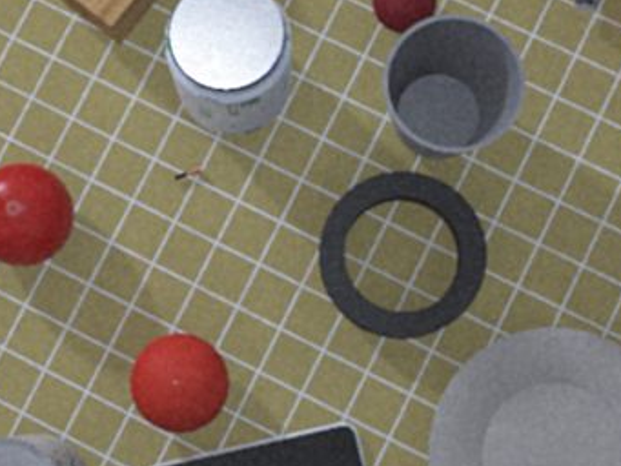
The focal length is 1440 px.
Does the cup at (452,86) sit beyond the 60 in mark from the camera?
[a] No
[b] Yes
[a]
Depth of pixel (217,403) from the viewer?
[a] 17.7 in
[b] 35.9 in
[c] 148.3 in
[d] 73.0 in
[b]
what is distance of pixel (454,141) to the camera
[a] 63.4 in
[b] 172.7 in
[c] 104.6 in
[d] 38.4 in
[d]
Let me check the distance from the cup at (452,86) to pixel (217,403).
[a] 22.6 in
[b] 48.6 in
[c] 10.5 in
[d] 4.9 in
[c]
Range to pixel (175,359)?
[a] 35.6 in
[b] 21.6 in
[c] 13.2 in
[a]
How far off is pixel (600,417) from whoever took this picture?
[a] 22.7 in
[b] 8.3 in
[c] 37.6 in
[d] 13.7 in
[c]
